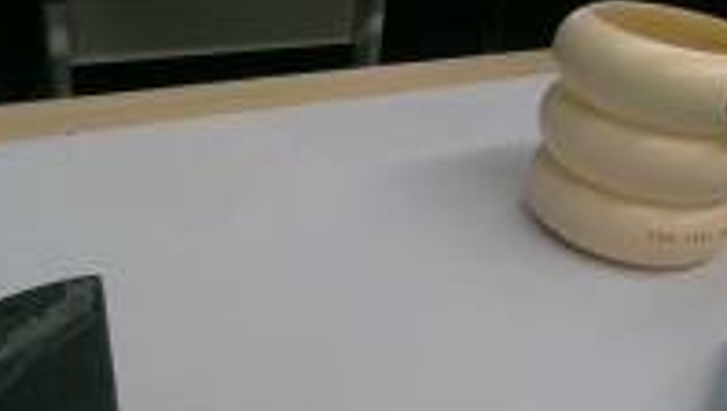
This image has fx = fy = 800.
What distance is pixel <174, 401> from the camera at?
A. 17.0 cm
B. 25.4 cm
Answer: B.
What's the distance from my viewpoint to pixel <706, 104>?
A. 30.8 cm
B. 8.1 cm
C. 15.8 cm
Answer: A.
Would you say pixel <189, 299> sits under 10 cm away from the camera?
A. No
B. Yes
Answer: A.
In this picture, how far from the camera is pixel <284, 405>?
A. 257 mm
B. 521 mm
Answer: A.
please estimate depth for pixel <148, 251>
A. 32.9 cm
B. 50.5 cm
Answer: A.
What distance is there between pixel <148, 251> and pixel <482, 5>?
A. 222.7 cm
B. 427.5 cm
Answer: A.
